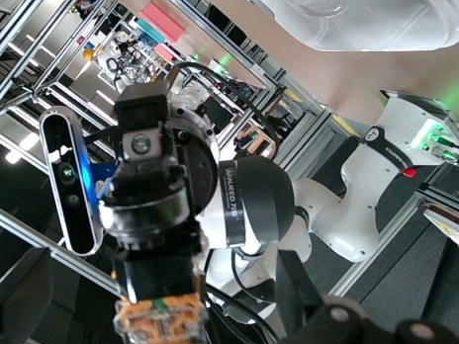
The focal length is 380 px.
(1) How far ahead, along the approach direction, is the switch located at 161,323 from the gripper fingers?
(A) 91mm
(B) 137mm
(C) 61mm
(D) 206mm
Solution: C
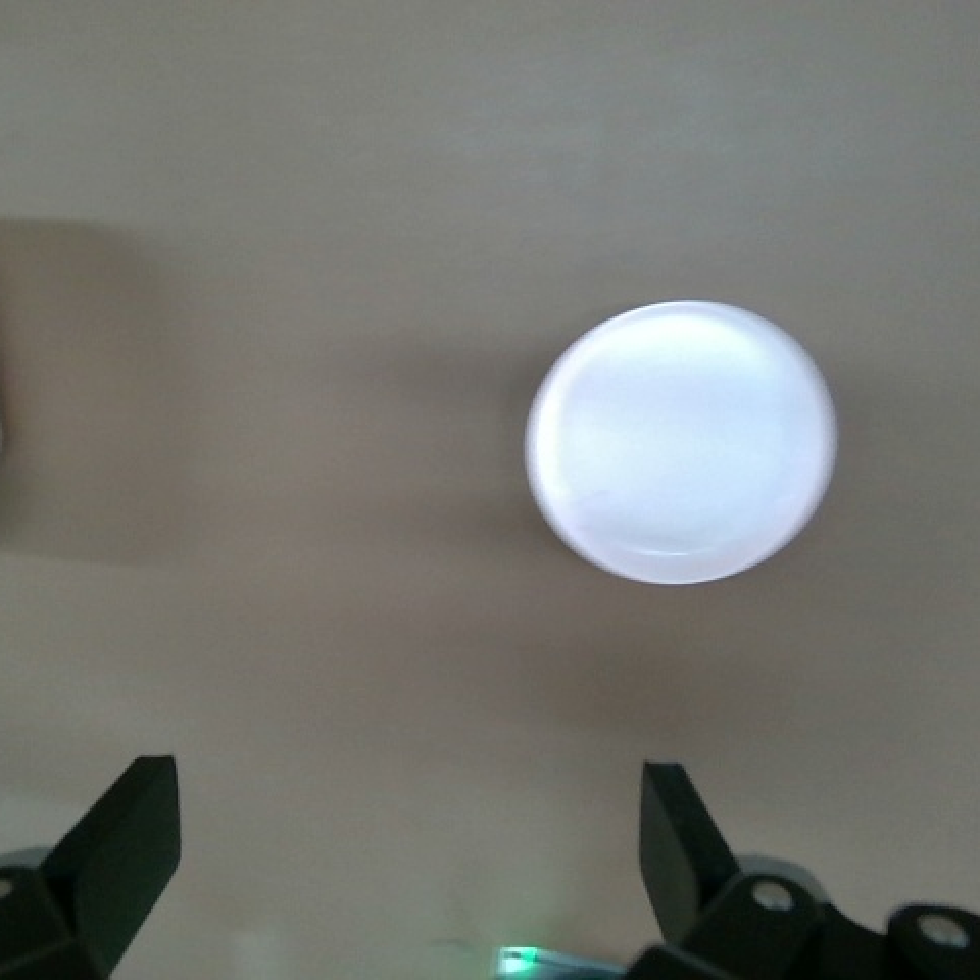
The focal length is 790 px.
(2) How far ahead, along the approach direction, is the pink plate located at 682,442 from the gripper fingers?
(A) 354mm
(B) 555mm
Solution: A
